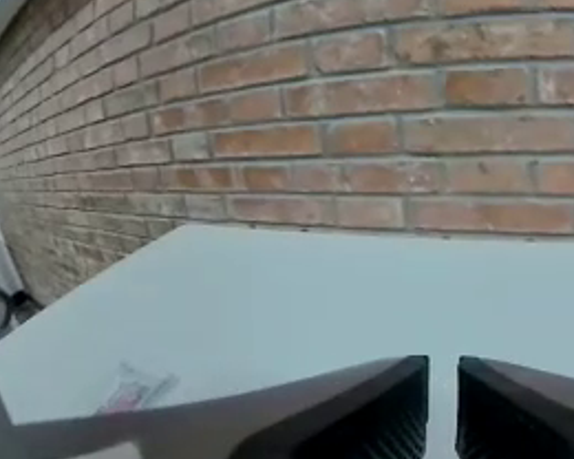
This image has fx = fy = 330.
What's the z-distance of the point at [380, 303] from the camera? 350 mm.
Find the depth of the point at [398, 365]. 96 mm.
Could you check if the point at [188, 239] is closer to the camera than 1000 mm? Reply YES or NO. YES.
